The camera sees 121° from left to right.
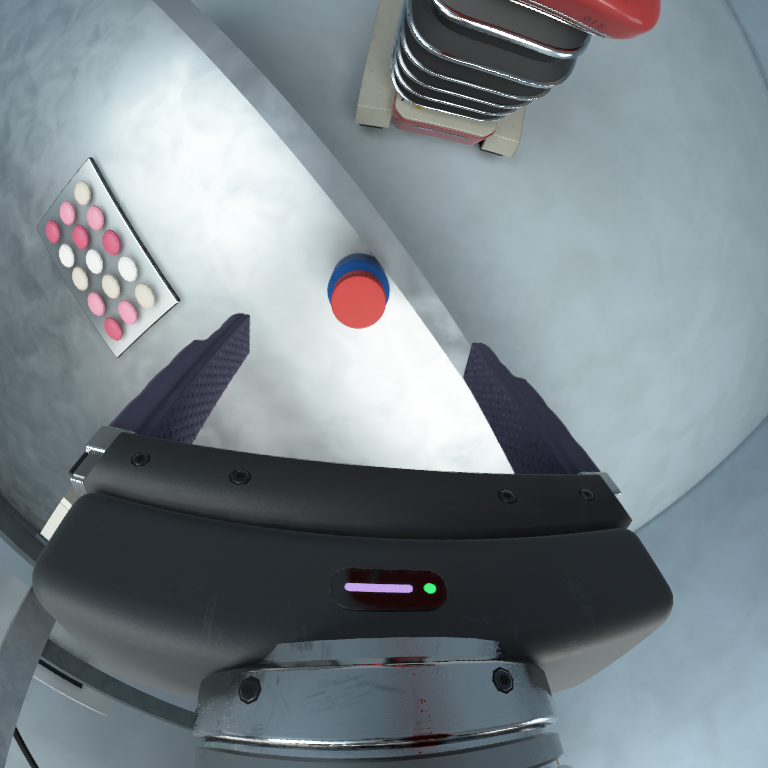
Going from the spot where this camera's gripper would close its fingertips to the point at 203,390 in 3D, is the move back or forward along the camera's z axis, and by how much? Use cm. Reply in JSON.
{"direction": "back", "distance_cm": 7.4}

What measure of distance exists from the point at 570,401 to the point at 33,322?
1824 millimetres

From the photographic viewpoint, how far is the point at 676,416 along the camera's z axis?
1642 mm

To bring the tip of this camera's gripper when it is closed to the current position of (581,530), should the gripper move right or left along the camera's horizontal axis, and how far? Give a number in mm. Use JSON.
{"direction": "right", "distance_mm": 59}

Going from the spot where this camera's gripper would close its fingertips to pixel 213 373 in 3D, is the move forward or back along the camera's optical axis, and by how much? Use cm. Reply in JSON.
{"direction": "back", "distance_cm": 6.3}

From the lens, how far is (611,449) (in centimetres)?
169.4

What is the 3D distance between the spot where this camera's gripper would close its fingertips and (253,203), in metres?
0.26

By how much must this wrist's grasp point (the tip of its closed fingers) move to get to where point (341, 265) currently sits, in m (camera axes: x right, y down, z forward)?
(-0.026, -0.089, 0.118)

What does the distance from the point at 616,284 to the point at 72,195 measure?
66.78 inches

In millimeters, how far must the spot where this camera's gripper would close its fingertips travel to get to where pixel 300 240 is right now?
227

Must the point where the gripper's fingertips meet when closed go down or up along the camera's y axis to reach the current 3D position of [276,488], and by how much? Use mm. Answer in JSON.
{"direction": "down", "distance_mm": 43}

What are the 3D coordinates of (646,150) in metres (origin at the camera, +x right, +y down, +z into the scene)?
(1.083, -0.963, 0.999)

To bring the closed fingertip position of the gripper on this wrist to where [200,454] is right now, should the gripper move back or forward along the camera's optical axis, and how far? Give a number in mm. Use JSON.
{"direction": "back", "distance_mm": 134}

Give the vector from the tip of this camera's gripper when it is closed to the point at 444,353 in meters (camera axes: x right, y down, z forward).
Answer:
(0.088, -0.016, 0.238)

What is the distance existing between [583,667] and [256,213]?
1.410 feet

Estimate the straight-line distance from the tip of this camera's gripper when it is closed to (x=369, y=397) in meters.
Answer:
0.26

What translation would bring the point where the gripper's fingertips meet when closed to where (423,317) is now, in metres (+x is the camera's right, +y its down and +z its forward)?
(0.057, -0.052, 0.189)

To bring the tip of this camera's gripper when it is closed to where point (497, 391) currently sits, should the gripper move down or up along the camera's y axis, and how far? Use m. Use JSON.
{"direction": "down", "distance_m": 0.025}

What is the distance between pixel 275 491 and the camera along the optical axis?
68mm

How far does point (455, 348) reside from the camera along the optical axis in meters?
0.42
